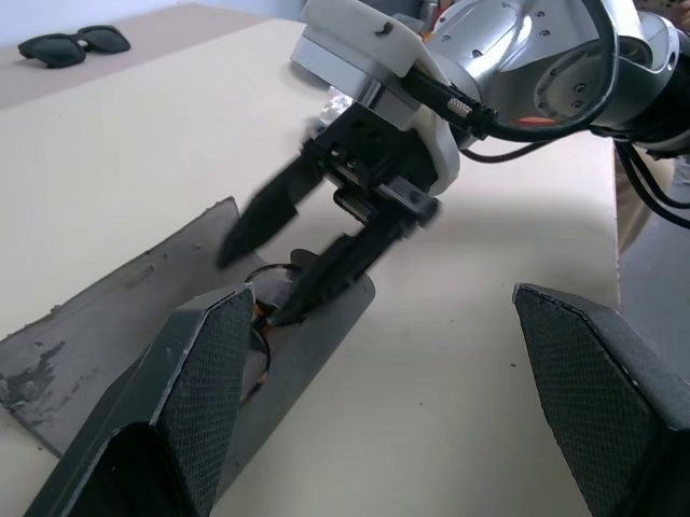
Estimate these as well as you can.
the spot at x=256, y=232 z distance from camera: 0.228 metres
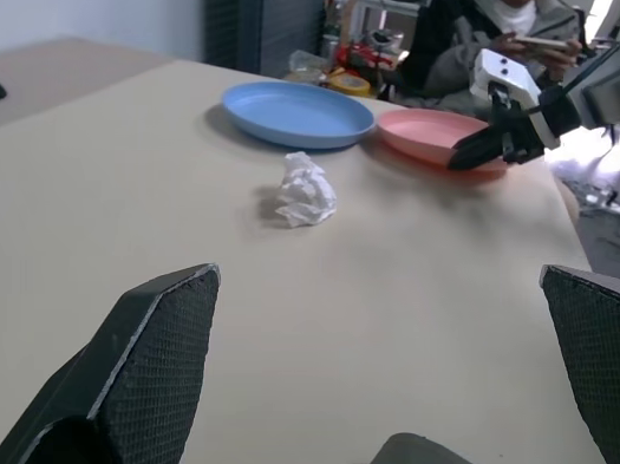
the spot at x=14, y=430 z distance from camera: 0.057 metres
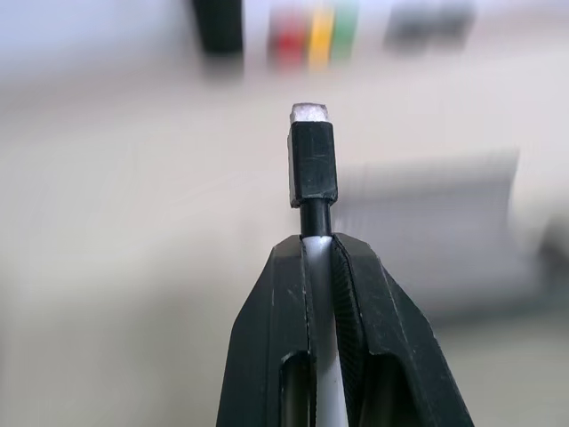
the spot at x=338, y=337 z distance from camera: 0.079 metres
